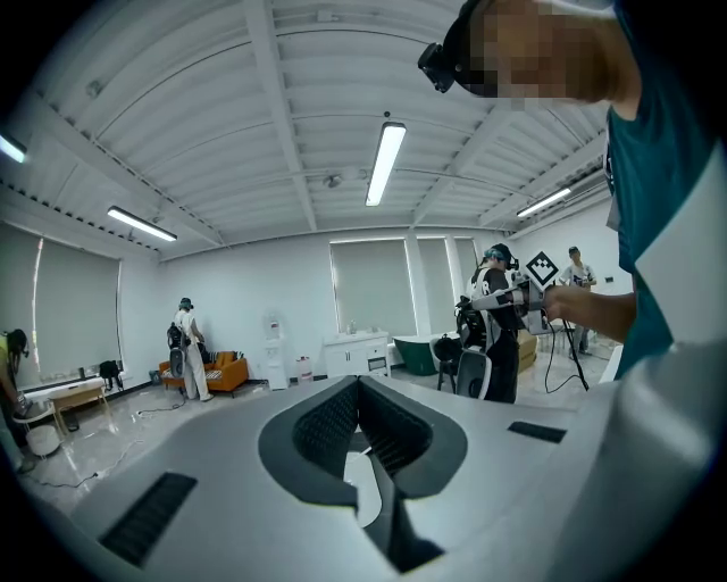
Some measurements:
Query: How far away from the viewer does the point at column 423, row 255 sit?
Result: ~145.2 inches.
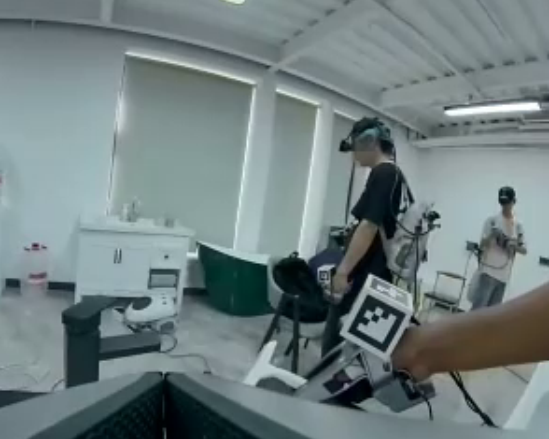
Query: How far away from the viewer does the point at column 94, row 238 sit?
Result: ~80.2 inches.
